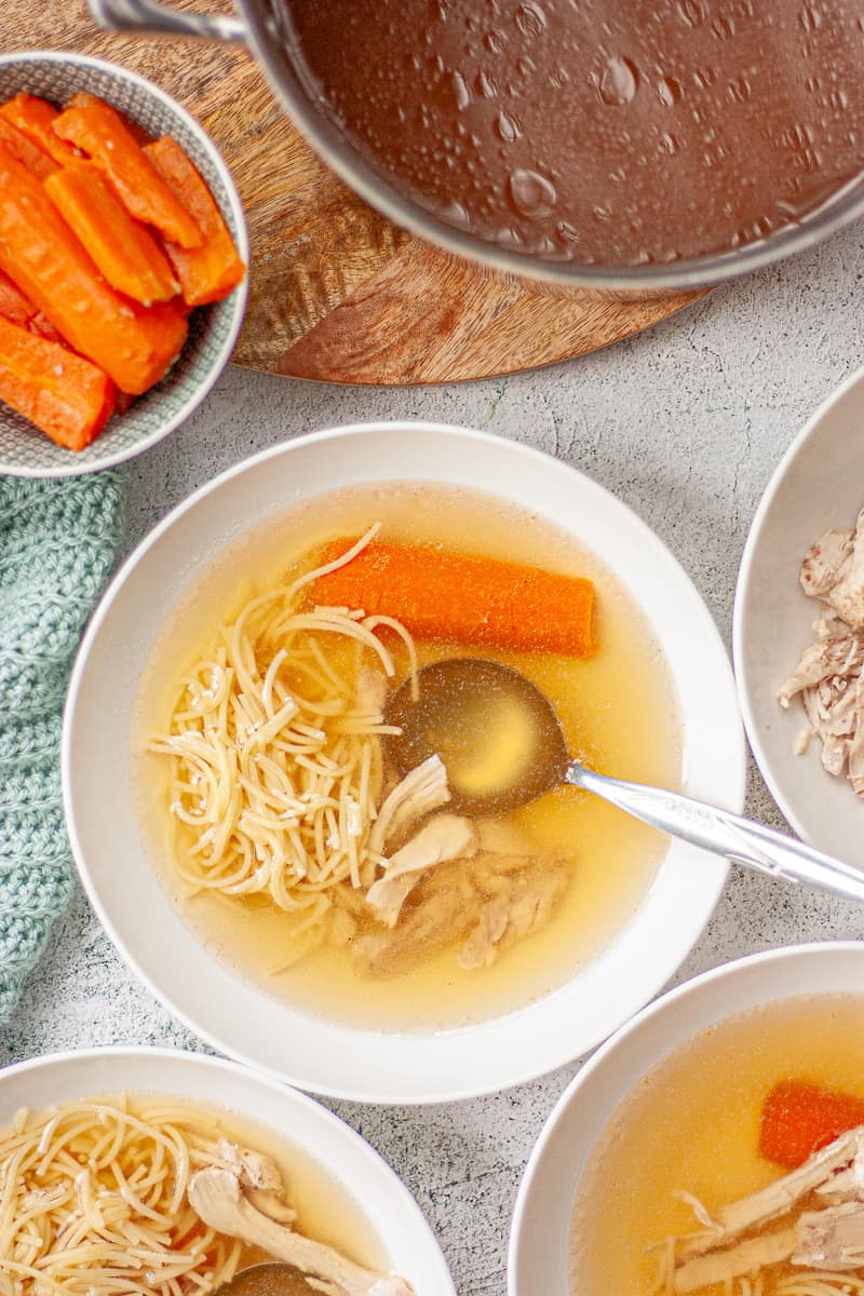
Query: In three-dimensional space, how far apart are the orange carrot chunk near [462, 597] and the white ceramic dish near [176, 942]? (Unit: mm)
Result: My estimate is 144mm.
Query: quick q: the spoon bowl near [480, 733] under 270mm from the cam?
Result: No.
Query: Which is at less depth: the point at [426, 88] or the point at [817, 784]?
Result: That's the point at [426, 88].
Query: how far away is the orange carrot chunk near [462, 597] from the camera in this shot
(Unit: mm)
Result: I'd say 577mm.
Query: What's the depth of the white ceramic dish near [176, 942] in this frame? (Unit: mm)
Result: The camera is 572mm from the white ceramic dish near [176, 942].
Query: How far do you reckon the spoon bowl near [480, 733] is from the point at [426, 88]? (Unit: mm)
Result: It's about 238mm.
